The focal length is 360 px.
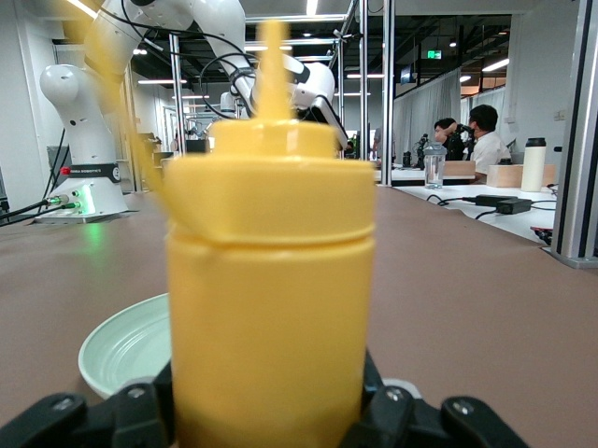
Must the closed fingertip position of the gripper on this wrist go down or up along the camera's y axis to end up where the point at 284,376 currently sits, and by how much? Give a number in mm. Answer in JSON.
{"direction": "up", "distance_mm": 21}

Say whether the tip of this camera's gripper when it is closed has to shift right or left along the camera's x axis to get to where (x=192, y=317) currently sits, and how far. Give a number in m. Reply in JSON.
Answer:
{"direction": "left", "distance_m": 0.018}

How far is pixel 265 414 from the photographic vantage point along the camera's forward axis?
0.095m

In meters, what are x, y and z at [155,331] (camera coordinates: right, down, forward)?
(-0.135, 0.098, 0.333)

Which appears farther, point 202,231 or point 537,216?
point 537,216

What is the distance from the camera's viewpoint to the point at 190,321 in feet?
0.314

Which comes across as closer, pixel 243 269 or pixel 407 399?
pixel 243 269

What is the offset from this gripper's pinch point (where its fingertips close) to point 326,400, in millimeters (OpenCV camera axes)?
(18, -11, -64)

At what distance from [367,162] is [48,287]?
529mm

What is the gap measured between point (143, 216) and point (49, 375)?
2.533 ft

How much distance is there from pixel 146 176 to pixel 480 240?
67.9 cm

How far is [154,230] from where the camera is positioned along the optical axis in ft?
2.680

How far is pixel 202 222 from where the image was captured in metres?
0.086

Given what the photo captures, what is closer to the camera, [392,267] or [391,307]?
[391,307]

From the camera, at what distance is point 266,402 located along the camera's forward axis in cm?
9.4

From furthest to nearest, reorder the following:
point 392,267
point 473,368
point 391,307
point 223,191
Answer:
point 392,267
point 391,307
point 473,368
point 223,191

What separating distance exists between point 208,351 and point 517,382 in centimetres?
25.8

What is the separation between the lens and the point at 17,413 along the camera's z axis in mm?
242

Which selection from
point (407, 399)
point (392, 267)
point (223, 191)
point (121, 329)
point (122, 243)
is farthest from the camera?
point (122, 243)

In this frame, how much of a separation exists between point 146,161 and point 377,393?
0.095 metres

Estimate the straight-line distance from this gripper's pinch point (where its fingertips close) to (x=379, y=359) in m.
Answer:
0.157

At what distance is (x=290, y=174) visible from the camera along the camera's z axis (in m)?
0.084

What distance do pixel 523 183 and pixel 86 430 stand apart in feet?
5.385

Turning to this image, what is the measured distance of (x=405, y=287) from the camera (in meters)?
0.447

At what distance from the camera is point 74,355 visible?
0.312 m

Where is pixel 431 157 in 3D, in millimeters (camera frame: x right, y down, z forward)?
(560, -295, 1554)

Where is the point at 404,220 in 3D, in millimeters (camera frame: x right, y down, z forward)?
(242, -12, 852)
